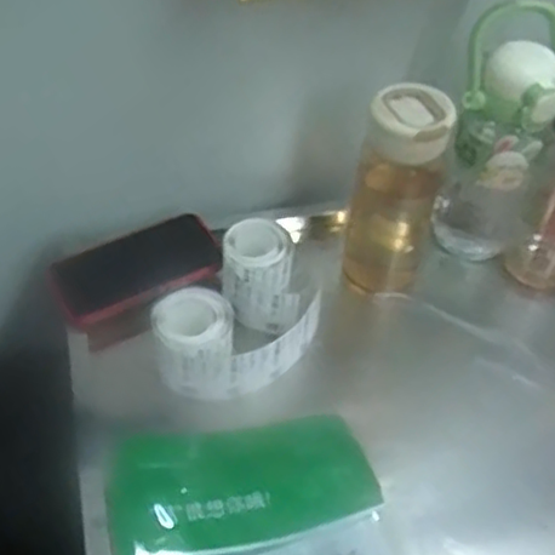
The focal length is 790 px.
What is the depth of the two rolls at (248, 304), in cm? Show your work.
Edge pixels: (294, 246), (161, 381)
True size ~ 17.3 cm
Size in the image = sqrt((294 - 161)**2 + (381 - 246)**2) = 190 px
Distance from the camera = focal length * true size / size in the image = 790 * 17.3 / 190 = 71.9 cm
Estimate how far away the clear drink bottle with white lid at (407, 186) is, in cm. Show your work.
Edge pixels: (419, 83), (375, 292)
True size ~ 19.8 cm
Size in the image = sqrt((419 - 375)**2 + (292 - 83)**2) = 214 px
Distance from the camera = focal length * true size / size in the image = 790 * 19.8 / 214 = 73.1 cm
